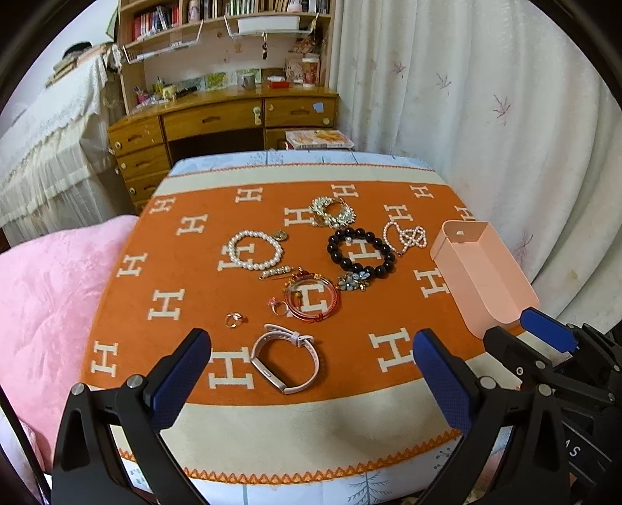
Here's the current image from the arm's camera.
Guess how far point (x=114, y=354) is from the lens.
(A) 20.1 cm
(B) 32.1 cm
(A)

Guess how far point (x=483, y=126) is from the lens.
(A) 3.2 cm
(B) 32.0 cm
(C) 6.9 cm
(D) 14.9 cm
(B)

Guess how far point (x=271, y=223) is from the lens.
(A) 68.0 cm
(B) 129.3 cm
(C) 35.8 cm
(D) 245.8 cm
(C)

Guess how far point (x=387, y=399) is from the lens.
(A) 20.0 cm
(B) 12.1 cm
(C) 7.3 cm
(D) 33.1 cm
(A)

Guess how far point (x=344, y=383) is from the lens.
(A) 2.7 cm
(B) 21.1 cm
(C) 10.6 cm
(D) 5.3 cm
(B)

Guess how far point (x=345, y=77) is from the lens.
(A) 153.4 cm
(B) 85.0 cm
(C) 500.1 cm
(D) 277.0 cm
(B)

